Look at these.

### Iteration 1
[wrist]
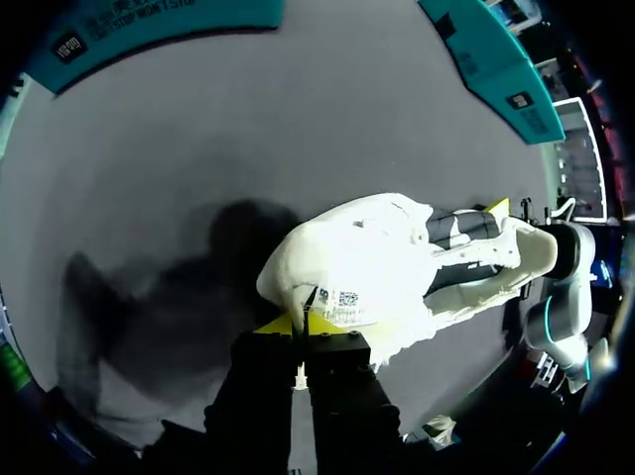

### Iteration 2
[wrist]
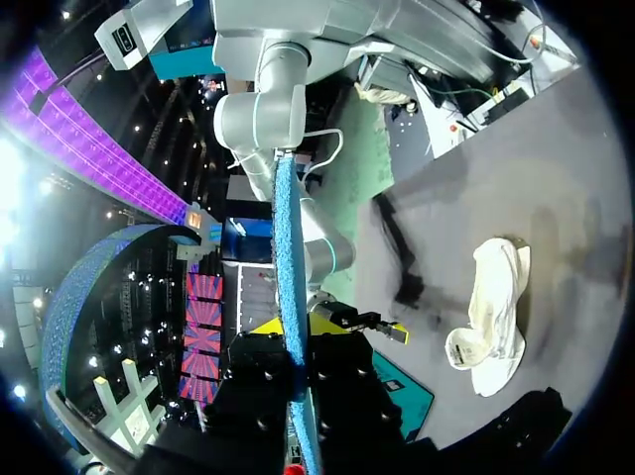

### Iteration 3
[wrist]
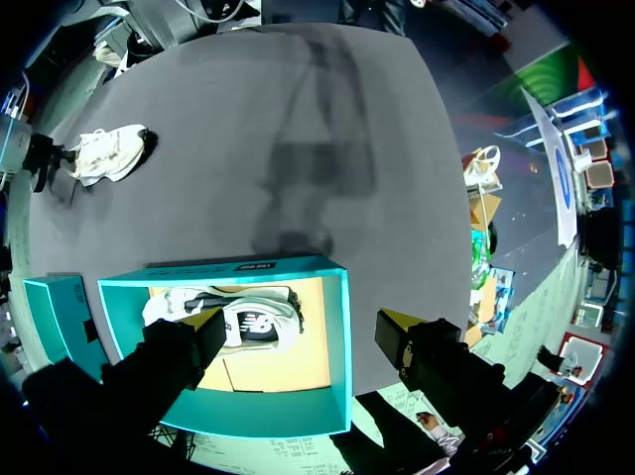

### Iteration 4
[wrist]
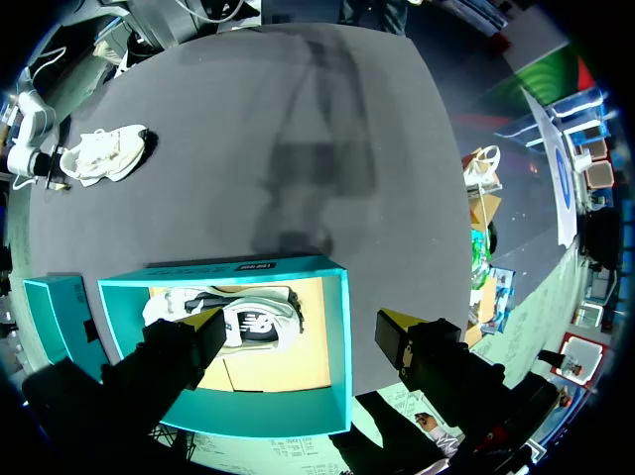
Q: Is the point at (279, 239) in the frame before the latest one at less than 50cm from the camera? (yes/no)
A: Yes.
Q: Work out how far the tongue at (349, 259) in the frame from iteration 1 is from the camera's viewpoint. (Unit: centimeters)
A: The depth of the tongue at (349, 259) in the frame from iteration 1 is 13cm.
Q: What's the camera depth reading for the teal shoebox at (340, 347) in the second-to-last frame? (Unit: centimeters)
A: From the lens, the teal shoebox at (340, 347) in the second-to-last frame is about 26cm away.
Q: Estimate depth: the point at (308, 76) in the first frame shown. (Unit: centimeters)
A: The estimated depth of the point at (308, 76) in the first frame shown from the camera is 15cm.
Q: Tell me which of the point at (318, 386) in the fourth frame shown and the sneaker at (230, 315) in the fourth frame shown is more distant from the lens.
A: For the point at (318, 386) in the fourth frame shown versus the sneaker at (230, 315) in the fourth frame shown, the deeper object is the point at (318, 386) in the fourth frame shown.
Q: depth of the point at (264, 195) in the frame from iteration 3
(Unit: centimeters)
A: In camera coordinates, the point at (264, 195) in the frame from iteration 3 has a depth of 36cm.
